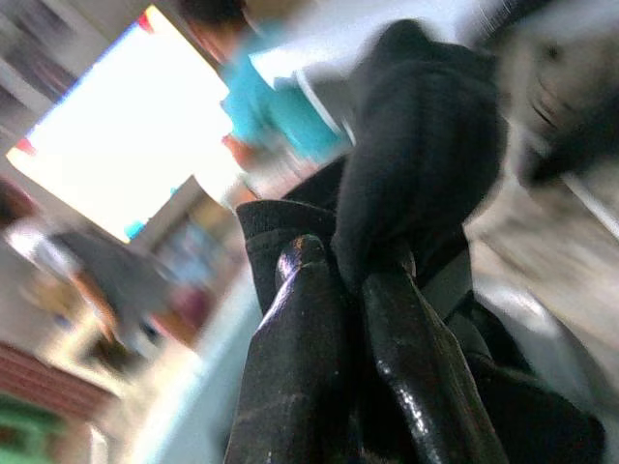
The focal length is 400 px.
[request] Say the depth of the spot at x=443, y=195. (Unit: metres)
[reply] The depth is 0.079 m.
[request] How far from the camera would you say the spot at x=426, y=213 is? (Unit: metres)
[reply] Somewhere near 0.078 m.
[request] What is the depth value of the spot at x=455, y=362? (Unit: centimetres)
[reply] Around 6.0 cm.
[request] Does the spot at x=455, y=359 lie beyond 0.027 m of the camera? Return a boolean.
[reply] True
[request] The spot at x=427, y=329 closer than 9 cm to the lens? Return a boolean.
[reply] True
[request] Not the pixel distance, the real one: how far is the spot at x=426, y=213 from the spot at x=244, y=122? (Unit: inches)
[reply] Just about 42.7 in.
